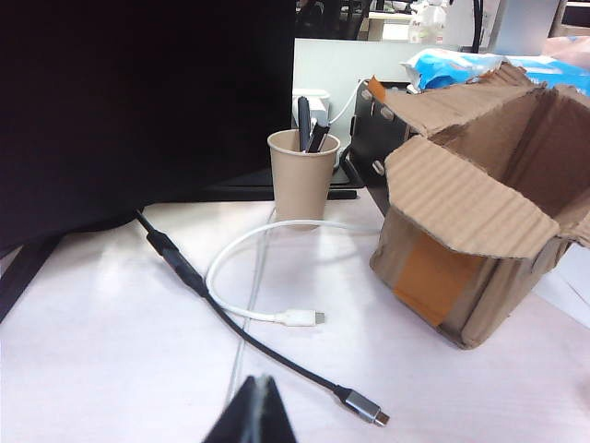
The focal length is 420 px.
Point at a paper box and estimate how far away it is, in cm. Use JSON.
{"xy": [490, 185], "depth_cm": 24.0}
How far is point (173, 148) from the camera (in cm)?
37.4
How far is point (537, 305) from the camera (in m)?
0.366
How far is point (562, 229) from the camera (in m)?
0.232
